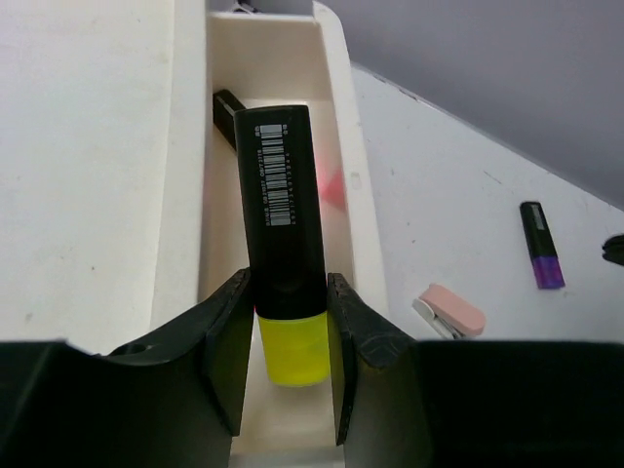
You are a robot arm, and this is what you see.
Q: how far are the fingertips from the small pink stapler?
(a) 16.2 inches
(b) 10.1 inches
b
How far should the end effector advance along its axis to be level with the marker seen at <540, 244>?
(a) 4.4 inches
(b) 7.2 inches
b
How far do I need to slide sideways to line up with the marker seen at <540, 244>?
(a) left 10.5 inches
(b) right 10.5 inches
b
